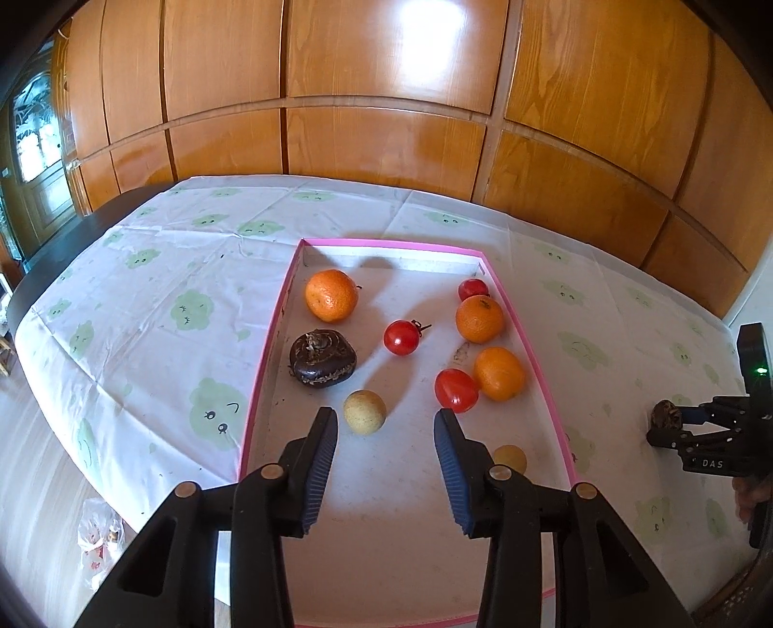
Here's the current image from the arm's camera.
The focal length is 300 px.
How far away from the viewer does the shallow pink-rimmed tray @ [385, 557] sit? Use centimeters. Roughly 12.9 centimeters
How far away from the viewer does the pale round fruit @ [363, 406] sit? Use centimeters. Roughly 16.6 centimeters
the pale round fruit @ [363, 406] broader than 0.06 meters No
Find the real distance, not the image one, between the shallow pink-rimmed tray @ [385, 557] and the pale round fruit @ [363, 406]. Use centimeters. Roughly 8.9 centimeters
